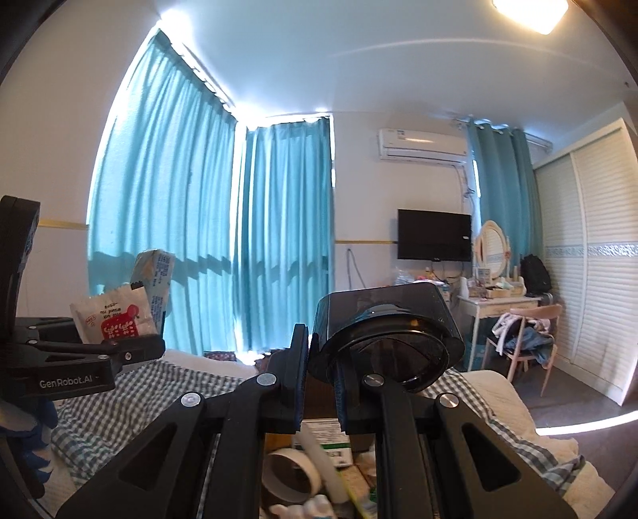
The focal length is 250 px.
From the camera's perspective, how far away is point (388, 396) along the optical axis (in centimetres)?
6.9

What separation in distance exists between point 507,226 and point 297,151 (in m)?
2.22

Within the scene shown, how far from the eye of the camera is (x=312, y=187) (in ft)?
7.30

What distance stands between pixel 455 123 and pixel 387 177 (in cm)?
106.4

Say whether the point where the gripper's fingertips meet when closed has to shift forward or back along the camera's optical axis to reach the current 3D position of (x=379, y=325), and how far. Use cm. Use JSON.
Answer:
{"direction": "back", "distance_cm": 3.2}

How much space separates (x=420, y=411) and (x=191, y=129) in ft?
6.25

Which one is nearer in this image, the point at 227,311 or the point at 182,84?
the point at 182,84

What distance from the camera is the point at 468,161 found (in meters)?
1.95

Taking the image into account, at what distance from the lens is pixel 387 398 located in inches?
2.69

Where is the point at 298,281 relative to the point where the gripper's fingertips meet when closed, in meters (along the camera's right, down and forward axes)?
(-0.177, 0.084, 2.140)

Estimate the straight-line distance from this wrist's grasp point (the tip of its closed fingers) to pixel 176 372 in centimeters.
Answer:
57.7

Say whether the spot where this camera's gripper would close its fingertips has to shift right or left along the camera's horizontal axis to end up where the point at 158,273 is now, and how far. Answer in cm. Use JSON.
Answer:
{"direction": "left", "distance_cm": 10.2}

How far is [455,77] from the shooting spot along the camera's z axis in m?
1.30

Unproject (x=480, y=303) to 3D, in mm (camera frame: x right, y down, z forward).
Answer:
(1248, 272, 1584)

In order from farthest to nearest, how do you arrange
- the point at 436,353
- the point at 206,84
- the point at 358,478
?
1. the point at 206,84
2. the point at 358,478
3. the point at 436,353

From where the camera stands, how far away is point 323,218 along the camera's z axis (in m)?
2.21

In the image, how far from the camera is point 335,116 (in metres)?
2.13

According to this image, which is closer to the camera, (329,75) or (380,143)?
(329,75)

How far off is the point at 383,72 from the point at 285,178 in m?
1.35

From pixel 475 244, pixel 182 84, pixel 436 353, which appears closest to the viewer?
pixel 436 353

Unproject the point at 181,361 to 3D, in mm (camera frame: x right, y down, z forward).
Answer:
(-383, 263, 584)

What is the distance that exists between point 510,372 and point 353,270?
1.53 m

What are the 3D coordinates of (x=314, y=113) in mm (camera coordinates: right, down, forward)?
(-36, -1575, 2169)

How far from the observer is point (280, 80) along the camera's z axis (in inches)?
63.09

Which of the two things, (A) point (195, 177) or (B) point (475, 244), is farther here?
(B) point (475, 244)

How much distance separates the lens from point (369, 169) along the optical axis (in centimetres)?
209.6

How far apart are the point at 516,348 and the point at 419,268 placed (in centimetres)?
110.6
